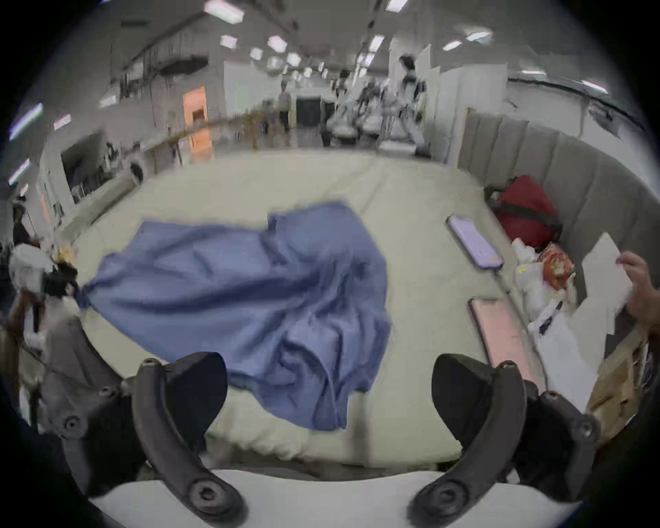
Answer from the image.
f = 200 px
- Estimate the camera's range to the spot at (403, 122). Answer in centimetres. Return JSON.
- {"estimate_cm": 187.2}
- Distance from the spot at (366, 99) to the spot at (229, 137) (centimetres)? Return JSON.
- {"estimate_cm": 502.0}
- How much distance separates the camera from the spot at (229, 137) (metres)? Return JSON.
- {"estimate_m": 5.255}
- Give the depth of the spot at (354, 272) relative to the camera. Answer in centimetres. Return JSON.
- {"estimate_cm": 25.9}
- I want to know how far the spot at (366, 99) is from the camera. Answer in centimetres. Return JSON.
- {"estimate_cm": 277.7}
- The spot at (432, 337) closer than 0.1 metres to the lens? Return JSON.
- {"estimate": false}
